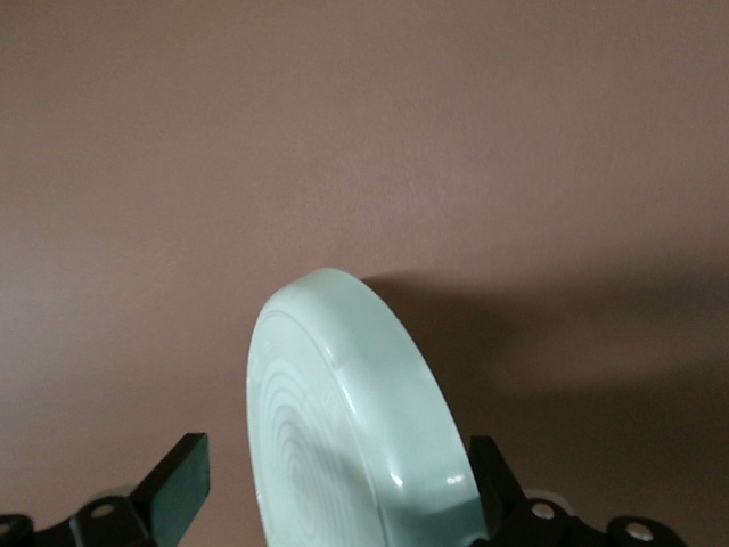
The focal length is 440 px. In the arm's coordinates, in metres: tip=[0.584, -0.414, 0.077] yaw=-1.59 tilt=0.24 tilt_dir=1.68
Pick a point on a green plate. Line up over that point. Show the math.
Green plate: at (343, 399)
Spot straight below the gripper: (340, 445)
Offset right in the picture ≈ 0.011 m
Offset up in the picture ≈ 0.030 m
Picture right, in the arm's axes = (cos(yaw), sin(yaw)) = (cos(-1.59), sin(-1.59)) = (-0.019, -1.000)
Picture up, in the arm's axes = (-sin(yaw), cos(yaw)) = (1.000, -0.019)
Move = offset right · picture right + offset up · picture up = 0.011 · (-0.019, -1.000) + 0.030 · (1.000, -0.019) = (0.030, -0.012) m
Goal = tip + move = (0.584, -0.414) + (0.030, -0.012) = (0.614, -0.426) m
Distance to move = √(0.030² + (-0.012)²) = 0.032 m
Lined up already (within 0.02 m)? 0.032 ≥ 0.02, so no
